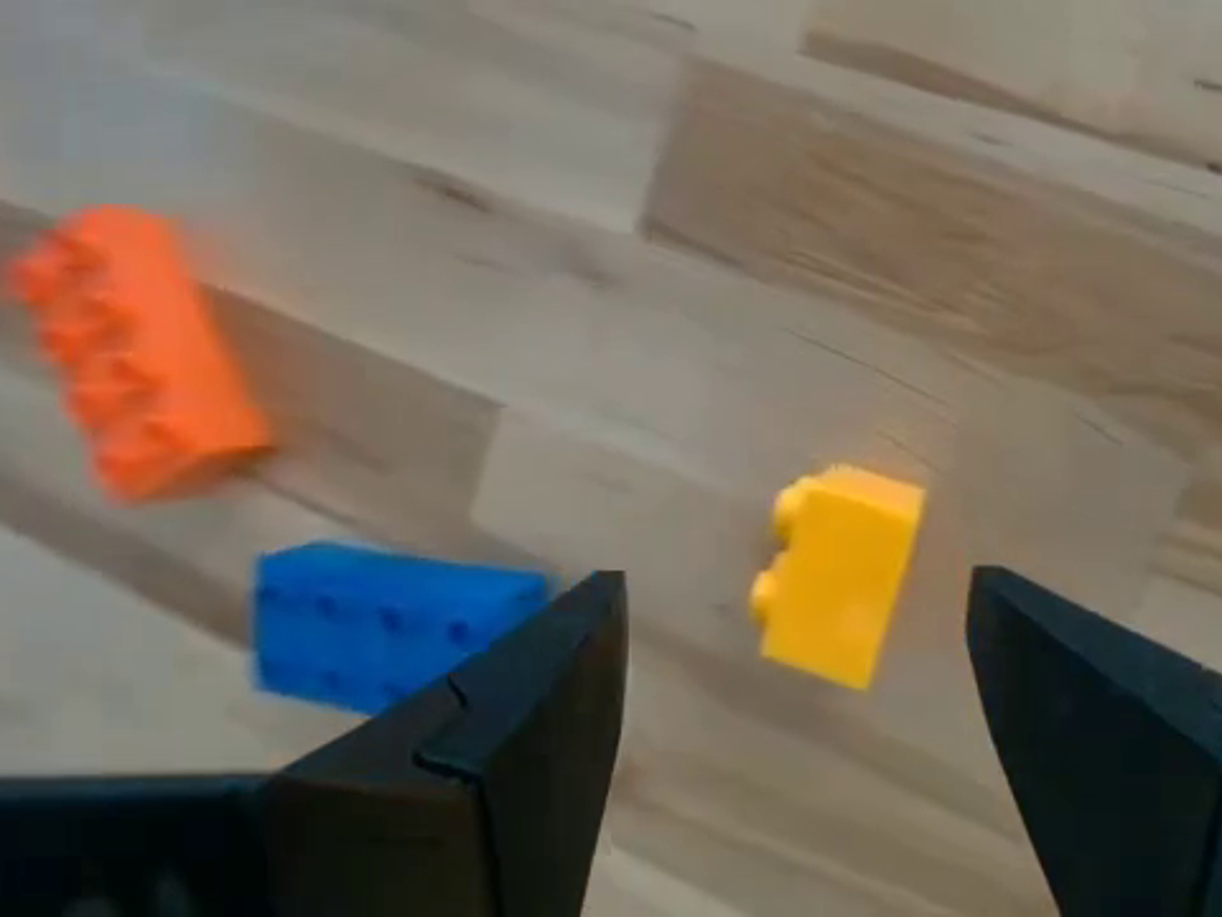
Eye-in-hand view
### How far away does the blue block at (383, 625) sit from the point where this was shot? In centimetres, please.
17.8 cm

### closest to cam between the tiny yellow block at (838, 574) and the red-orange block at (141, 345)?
the tiny yellow block

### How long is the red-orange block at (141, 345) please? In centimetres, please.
6.8 cm

